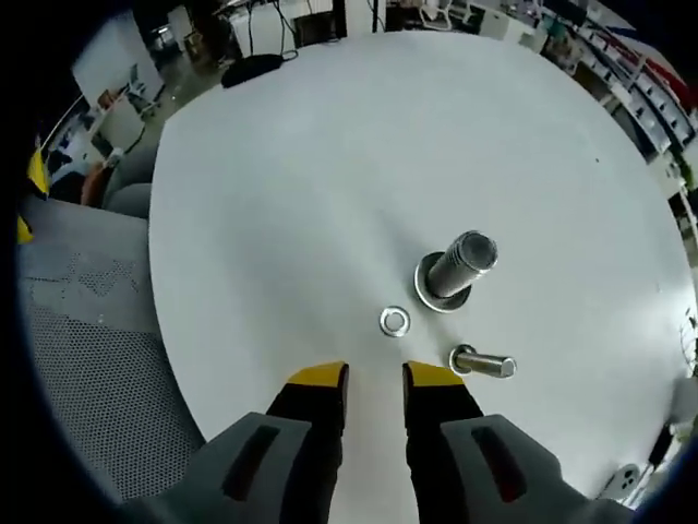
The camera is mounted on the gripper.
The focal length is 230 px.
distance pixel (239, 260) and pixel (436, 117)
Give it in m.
The distance is about 0.234 m.

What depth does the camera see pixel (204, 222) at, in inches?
It's roughly 6.6 in from the lens.

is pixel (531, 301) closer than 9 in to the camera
yes

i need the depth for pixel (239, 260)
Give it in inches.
The depth is 6.1 in.

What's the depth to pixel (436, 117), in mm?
Pixel (436, 117) sits about 202 mm away.

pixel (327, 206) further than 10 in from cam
no

